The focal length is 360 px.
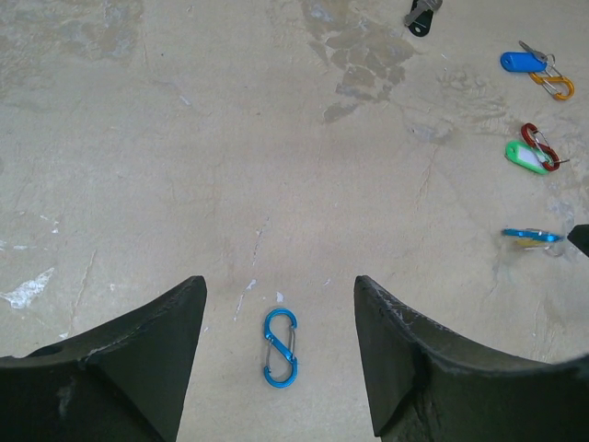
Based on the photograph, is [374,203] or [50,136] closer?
[50,136]

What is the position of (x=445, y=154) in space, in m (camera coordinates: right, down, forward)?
(0.127, -0.060, 0.308)

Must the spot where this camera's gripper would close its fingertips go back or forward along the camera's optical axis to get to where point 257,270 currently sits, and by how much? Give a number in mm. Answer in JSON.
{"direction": "forward", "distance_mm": 104}

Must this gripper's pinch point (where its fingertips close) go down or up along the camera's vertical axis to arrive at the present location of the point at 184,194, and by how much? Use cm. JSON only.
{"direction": "up", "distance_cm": 4.5}

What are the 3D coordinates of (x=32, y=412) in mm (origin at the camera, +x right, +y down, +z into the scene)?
(-39, 27, 52)

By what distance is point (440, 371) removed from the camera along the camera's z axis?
61 millimetres

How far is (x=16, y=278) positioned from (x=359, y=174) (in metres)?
0.241

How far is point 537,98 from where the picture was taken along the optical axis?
0.347 m

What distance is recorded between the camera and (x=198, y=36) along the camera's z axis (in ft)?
0.880

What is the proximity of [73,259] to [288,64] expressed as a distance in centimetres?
20.9

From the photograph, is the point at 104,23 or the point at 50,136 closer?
the point at 50,136

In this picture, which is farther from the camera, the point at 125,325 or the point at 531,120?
the point at 531,120

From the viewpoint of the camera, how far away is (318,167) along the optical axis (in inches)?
10.88

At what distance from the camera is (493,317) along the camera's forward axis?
0.295m

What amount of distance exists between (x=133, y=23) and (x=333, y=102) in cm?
15.9

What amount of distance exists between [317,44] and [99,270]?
23.7 centimetres

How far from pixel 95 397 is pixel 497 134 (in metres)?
0.360

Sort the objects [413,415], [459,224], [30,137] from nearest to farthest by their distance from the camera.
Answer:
1. [413,415]
2. [30,137]
3. [459,224]

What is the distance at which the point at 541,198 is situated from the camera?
328mm

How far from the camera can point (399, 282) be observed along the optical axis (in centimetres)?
27.8

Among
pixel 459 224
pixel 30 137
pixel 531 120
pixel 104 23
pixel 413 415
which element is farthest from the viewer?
pixel 531 120

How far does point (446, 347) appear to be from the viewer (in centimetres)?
7.5

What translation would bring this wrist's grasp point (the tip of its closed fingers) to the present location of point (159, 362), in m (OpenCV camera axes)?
(-0.030, 0.013, -0.052)

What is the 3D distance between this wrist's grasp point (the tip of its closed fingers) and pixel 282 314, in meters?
0.110

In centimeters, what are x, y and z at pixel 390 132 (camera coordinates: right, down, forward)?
(7.6, -7.7, 29.8)

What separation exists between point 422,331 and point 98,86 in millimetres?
260

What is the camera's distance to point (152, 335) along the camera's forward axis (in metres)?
0.092
